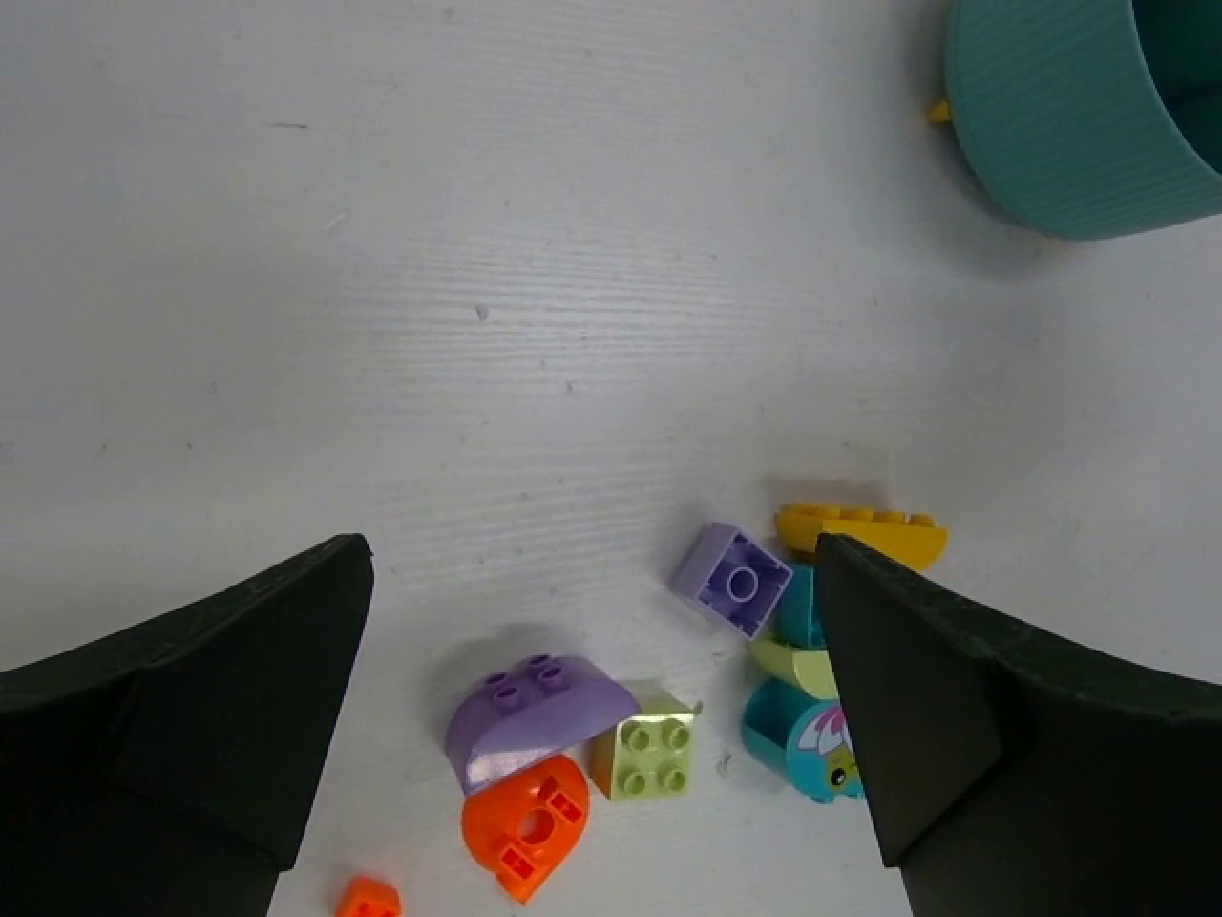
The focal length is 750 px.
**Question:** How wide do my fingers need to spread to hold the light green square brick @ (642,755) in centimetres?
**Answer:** 3.5

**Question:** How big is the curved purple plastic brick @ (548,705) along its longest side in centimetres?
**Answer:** 6.0

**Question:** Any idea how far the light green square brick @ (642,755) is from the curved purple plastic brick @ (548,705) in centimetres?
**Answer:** 4.7

